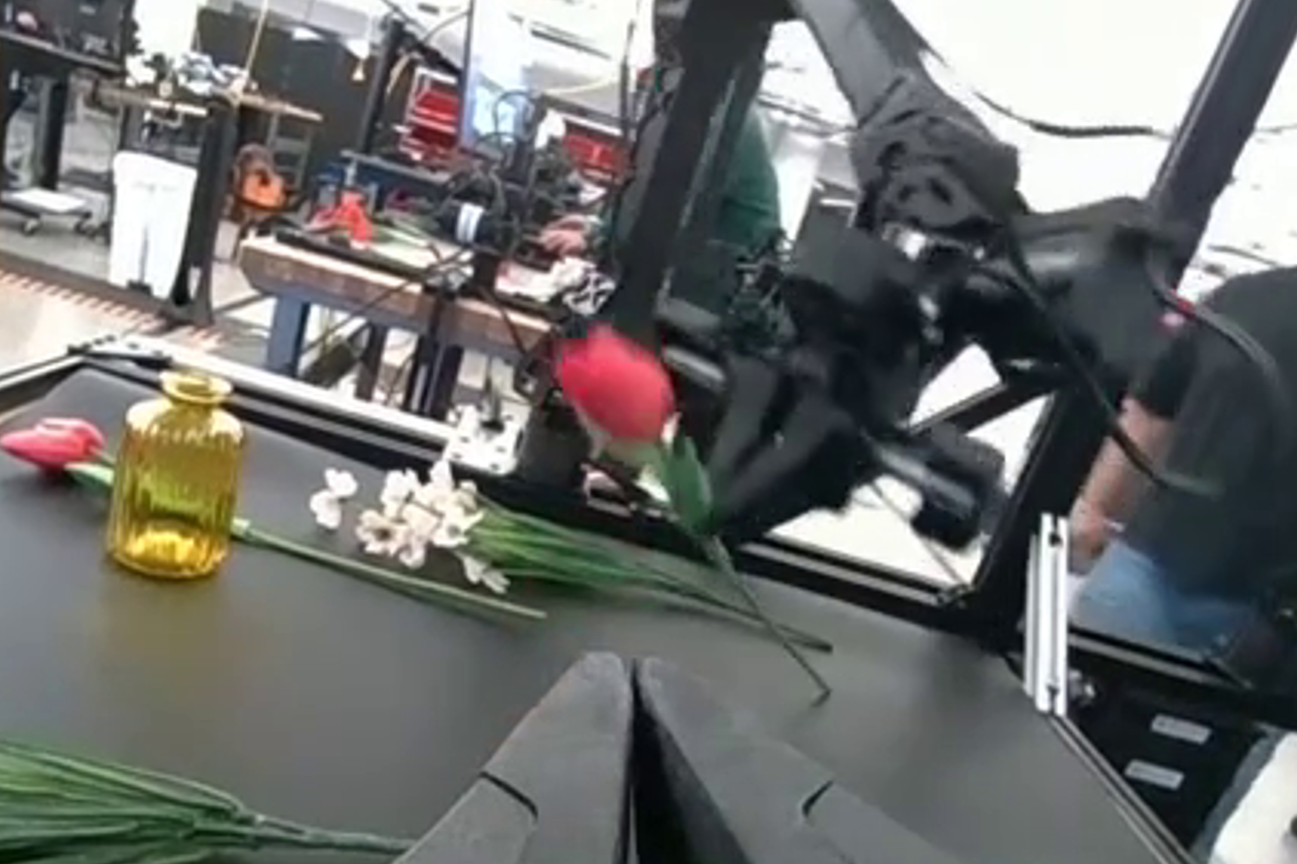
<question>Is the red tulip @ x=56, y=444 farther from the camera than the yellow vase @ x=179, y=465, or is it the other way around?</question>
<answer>red tulip</answer>
